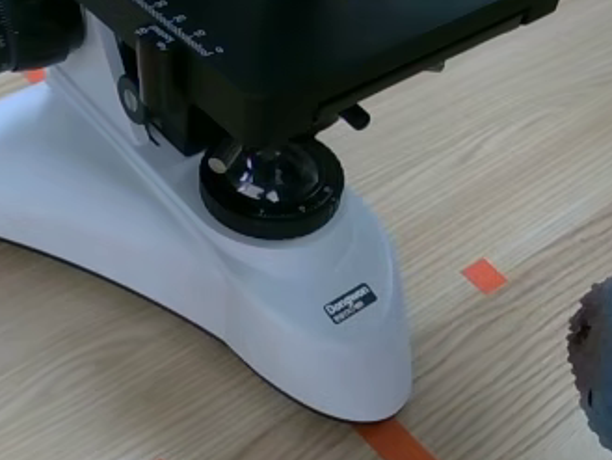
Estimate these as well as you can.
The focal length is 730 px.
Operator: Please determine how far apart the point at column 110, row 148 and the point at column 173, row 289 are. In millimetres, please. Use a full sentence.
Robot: The 3D distance between the point at column 110, row 148 and the point at column 173, row 289 comes to 79 millimetres.
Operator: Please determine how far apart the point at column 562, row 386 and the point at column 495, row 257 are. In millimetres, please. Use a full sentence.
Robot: The 3D distance between the point at column 562, row 386 and the point at column 495, row 257 comes to 87 millimetres.
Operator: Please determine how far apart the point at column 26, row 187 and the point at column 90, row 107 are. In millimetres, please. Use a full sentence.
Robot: The 3D distance between the point at column 26, row 187 and the point at column 90, row 107 comes to 53 millimetres.
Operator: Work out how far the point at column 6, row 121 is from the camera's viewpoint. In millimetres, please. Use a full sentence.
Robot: The estimated depth of the point at column 6, row 121 from the camera is 374 millimetres.
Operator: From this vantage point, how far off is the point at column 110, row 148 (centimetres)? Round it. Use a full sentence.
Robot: From the lens, the point at column 110, row 148 is about 36 centimetres away.
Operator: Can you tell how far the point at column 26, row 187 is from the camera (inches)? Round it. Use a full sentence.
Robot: From the viewpoint of this photo, the point at column 26, row 187 is 14 inches away.
